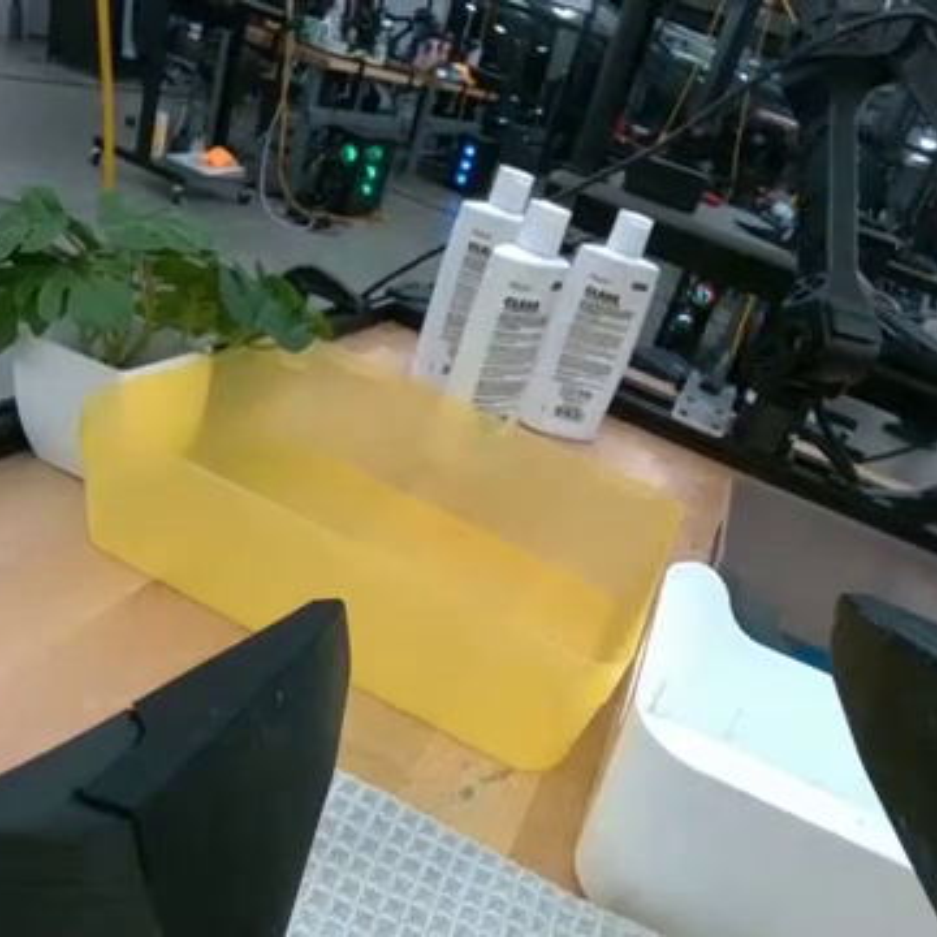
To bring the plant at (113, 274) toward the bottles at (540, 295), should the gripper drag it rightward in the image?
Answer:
Yes.
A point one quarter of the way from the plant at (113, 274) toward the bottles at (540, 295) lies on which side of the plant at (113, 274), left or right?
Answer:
Right.
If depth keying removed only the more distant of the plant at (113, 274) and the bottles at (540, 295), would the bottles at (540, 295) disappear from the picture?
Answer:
Yes.
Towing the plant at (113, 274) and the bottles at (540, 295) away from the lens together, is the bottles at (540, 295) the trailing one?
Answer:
No.
